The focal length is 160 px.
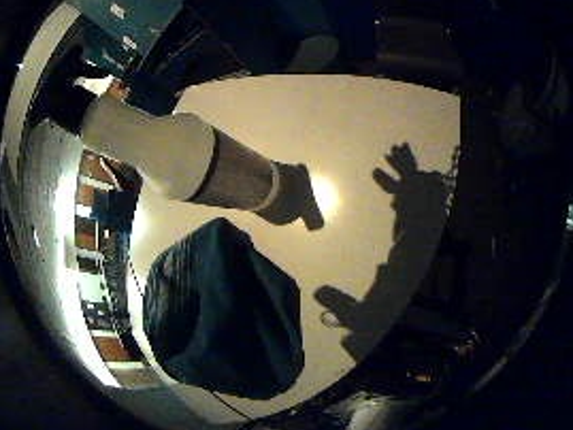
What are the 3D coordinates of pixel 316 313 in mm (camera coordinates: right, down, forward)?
(35, 123, 187)

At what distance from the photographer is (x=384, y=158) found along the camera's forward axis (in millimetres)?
155

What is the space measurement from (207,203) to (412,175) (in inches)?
8.36

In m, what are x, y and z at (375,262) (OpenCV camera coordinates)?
(0.093, 0.055, 0.159)

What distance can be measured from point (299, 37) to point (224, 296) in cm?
152.4

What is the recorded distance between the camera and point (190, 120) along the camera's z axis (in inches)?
3.80

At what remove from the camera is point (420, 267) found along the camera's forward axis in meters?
0.136

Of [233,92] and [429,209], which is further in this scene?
[233,92]

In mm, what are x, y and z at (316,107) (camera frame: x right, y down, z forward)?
(44, -154, 195)

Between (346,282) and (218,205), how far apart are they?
6.29 inches

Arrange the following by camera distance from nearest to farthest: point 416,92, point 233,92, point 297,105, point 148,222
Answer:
point 416,92, point 297,105, point 233,92, point 148,222

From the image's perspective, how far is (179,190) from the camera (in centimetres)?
10.9

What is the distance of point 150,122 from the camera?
77mm

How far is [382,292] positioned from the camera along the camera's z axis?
0.154m

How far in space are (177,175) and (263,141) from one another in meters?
0.170

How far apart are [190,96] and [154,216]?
1.417ft

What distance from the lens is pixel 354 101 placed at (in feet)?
0.553

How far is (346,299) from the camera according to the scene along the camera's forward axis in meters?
0.172

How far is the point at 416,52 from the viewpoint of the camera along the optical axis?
0.994 feet

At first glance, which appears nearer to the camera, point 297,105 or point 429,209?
point 429,209

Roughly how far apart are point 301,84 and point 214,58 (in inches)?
49.93

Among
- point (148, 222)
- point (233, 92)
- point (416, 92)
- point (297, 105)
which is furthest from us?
point (148, 222)

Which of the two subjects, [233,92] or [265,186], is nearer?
[265,186]
